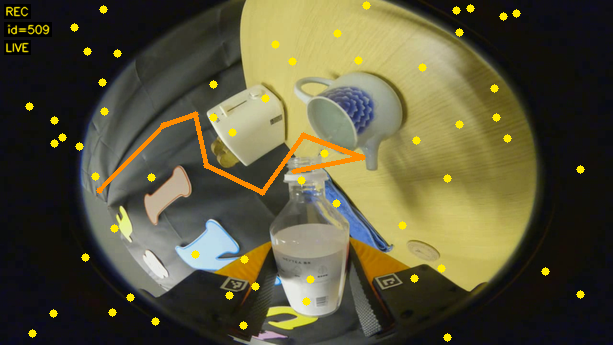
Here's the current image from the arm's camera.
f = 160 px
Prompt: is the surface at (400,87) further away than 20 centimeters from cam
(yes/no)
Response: No.

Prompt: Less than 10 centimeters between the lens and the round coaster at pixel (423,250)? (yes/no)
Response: No.

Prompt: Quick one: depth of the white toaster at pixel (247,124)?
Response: 28.3 centimeters.

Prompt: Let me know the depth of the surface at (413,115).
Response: 12.0 centimeters.

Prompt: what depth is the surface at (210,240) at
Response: 44.1 centimeters.

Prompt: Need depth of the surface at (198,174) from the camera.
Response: 48.5 centimeters.

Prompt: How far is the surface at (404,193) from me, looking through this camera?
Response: 21.6 centimeters.

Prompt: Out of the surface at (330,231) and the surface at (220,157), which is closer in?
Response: The surface at (330,231).

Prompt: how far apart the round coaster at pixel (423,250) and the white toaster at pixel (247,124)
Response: 49.5 centimeters.

